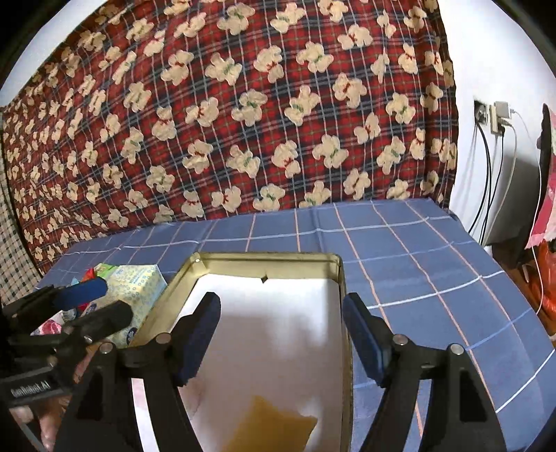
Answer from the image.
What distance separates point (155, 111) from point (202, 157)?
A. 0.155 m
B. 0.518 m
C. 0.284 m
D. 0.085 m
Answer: A
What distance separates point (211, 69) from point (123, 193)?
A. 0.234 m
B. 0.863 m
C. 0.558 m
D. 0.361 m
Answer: D
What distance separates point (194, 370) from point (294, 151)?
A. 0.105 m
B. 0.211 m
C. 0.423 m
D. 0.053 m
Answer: C
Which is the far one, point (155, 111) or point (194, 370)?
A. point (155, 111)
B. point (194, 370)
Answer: A
